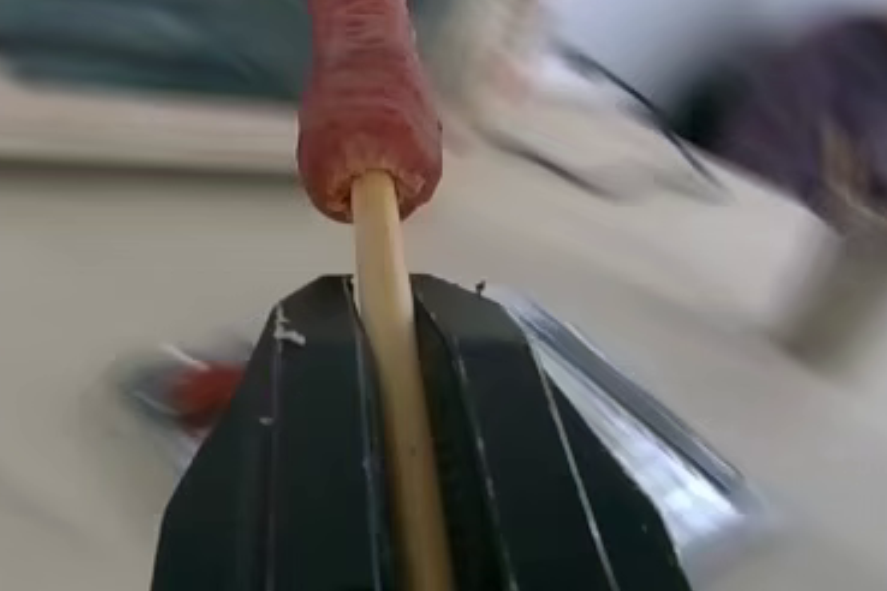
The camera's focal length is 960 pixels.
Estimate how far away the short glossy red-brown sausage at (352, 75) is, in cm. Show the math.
Physical size ~ 1.6 cm
Edge pixels: (308, 75), (426, 75)
Size in pixels = 426 - 308 = 118 px
Distance from the camera = focal length * physical size / size in pixels = 960 * 1.6 / 118 = 13.0 cm
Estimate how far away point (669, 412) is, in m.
0.39
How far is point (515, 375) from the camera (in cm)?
7.5
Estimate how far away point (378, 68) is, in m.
0.13
